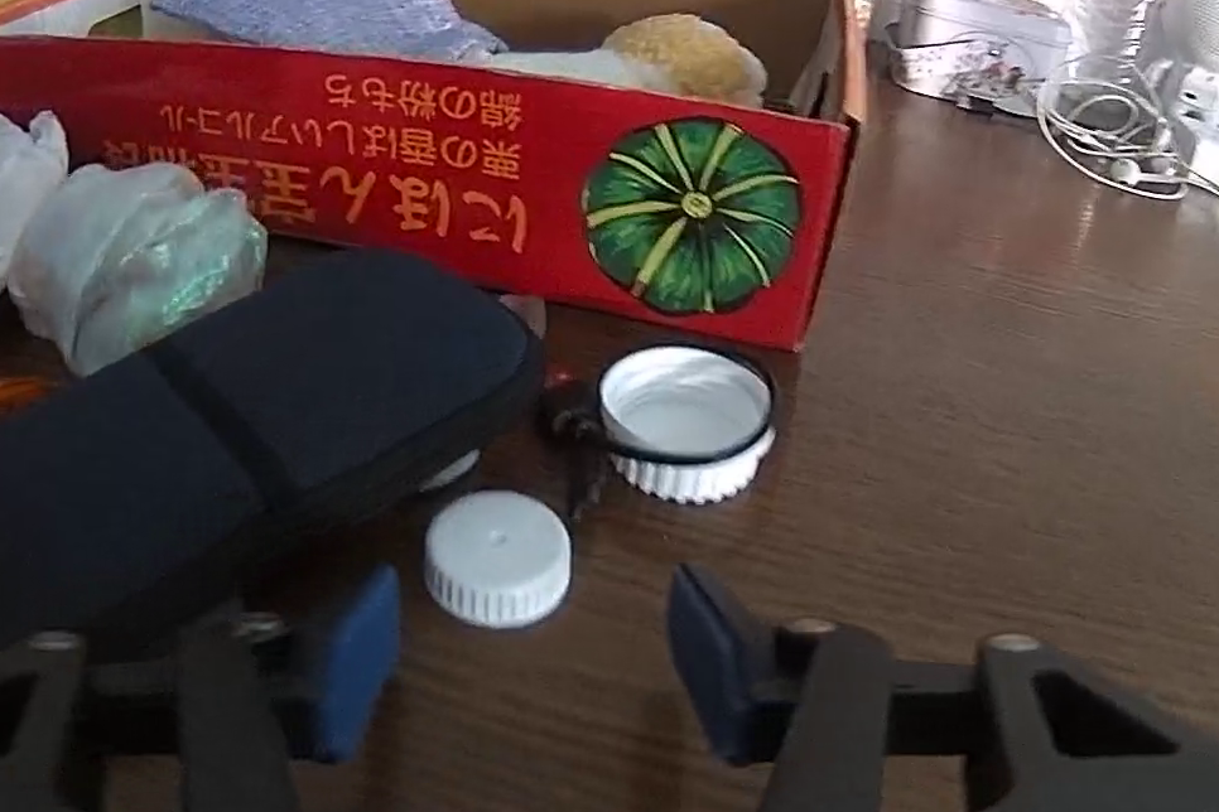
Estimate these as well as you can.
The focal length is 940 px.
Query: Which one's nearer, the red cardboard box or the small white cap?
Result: the small white cap
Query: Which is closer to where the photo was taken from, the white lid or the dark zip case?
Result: the dark zip case
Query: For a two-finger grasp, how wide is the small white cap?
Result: 1.2 in
